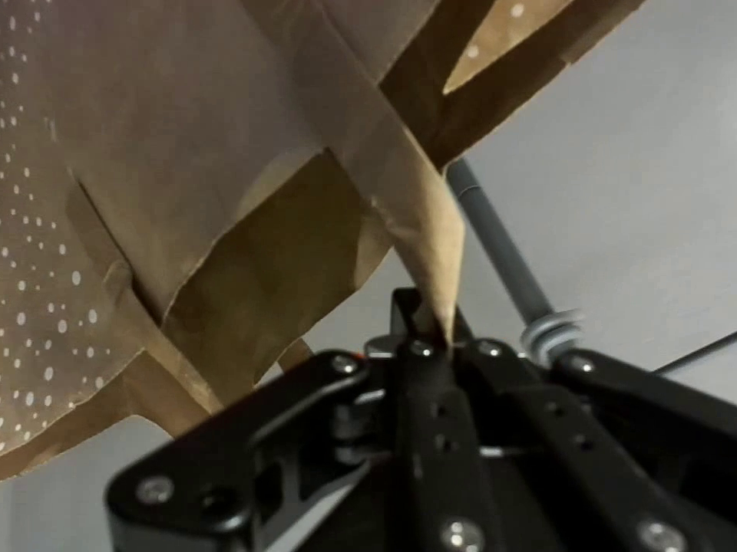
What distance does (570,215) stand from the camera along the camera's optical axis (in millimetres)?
679

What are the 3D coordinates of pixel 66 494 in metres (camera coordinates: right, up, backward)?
(-0.588, -0.425, -1.053)

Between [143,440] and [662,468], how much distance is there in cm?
99.0

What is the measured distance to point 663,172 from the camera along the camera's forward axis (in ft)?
2.069

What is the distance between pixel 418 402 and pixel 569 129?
68.2 cm

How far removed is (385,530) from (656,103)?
2.277 feet

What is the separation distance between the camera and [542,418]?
9.9cm

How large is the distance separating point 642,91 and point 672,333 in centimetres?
27.9

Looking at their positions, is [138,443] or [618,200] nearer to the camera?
[618,200]

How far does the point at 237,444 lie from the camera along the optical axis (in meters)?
0.094

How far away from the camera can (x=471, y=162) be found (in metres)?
0.779

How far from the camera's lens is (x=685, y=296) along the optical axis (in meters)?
0.590

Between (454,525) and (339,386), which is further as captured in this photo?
(339,386)

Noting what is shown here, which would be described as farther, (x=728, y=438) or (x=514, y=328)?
(x=514, y=328)

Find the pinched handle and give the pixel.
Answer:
(438, 237)

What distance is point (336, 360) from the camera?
12.0 cm

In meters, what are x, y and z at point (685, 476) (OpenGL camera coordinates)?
(0.058, -0.037, -0.109)

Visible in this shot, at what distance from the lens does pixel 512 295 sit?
538mm
